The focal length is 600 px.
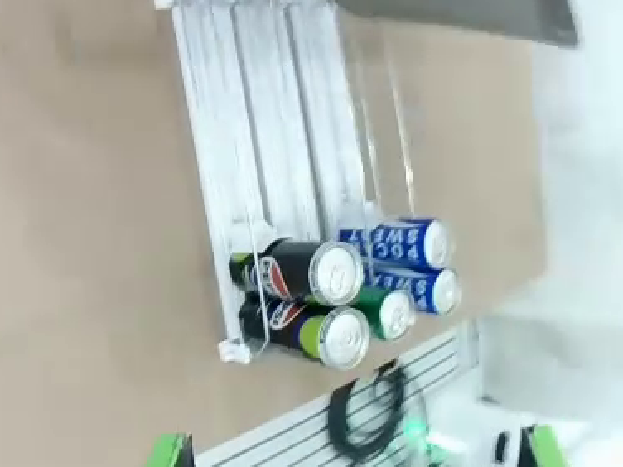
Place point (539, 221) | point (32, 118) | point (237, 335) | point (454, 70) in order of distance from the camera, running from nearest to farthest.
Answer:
point (32, 118) < point (237, 335) < point (454, 70) < point (539, 221)

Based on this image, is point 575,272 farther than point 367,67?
Yes

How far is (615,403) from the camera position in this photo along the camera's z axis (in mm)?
1776

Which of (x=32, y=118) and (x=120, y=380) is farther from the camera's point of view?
(x=120, y=380)

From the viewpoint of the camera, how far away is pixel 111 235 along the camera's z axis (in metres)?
0.529

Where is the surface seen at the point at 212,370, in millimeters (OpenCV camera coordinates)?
(-102, 141, 602)

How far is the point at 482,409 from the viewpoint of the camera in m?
1.013

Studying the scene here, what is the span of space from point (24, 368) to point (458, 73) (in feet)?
2.333

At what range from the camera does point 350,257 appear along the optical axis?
0.519 m

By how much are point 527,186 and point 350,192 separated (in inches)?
17.36

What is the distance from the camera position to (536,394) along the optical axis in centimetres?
206.1

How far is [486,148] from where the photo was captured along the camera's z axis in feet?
2.990

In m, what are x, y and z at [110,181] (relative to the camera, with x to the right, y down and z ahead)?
(-0.184, -0.050, 0.528)

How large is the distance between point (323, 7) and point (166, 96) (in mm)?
241

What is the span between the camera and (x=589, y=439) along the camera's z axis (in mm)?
816

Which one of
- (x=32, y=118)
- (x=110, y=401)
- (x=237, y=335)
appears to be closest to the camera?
(x=32, y=118)

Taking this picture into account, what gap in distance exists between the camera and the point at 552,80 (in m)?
1.821

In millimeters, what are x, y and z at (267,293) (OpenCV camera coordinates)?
(-41, 56, 553)

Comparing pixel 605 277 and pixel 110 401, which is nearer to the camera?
pixel 110 401

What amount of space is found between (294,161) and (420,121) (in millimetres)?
235

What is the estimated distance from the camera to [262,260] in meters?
0.547

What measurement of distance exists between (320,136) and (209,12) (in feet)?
0.625

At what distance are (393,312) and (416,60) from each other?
399mm
